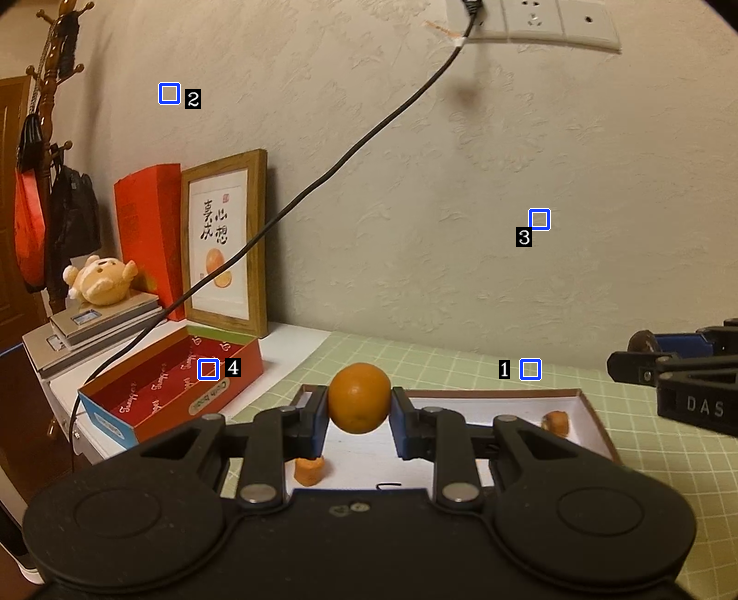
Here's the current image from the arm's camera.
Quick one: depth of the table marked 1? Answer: Roughly 463 mm
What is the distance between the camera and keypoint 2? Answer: Roughly 653 mm
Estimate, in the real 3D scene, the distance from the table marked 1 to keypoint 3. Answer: Roughly 220 mm
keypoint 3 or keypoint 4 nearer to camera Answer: Keypoint 3
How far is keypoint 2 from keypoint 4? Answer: Roughly 718 mm
